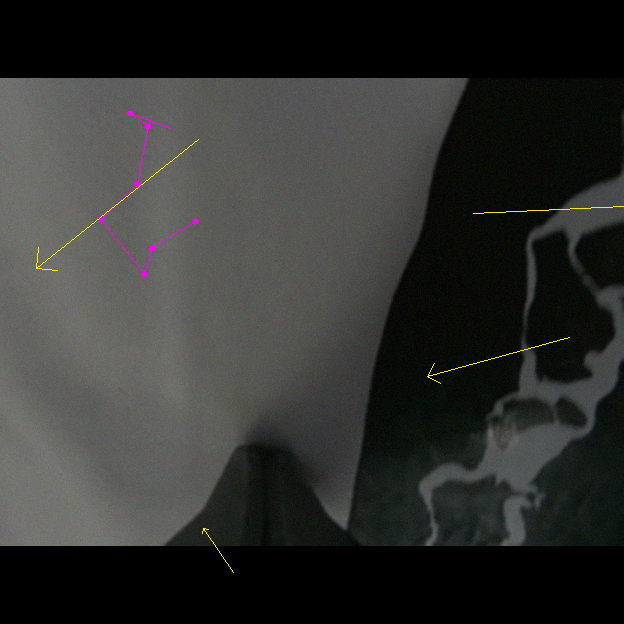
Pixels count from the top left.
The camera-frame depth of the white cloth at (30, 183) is 0.128 m.
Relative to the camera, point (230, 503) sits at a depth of 0.110 m.
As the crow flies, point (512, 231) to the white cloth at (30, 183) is 0.078 m.
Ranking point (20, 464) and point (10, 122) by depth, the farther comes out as point (20, 464).
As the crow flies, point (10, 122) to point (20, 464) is 0.076 m.
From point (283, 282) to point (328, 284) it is 0.008 m.
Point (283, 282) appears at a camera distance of 0.129 m.
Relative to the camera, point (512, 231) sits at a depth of 0.118 m.
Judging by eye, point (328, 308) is 0.130 m from the camera.
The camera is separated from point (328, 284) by 0.128 m.
